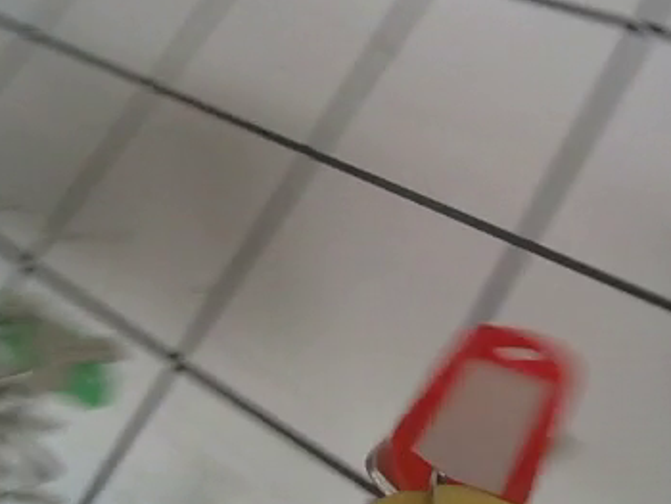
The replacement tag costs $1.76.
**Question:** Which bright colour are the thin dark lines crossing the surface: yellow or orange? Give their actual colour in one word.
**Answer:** Black

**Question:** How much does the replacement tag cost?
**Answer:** The replacement tag costs $1.76.

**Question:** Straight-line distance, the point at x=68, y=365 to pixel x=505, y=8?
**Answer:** ~23.3 centimetres

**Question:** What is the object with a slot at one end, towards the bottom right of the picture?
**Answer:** A red key tag

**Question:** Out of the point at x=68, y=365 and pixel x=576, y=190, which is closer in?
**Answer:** pixel x=576, y=190

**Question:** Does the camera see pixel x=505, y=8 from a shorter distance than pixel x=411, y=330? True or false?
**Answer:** false

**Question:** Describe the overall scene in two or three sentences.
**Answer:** A pale surface is crossed by dark lines and wider grey bands, forming a tilted grid. A red key tag with a pale label sits at the bottom right, next to a metal ring and something yellow. At the lower left there are blurry grey and green items.

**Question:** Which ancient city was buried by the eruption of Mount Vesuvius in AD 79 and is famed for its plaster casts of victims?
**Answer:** Pompeii

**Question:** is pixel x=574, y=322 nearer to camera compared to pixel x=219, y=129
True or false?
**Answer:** true

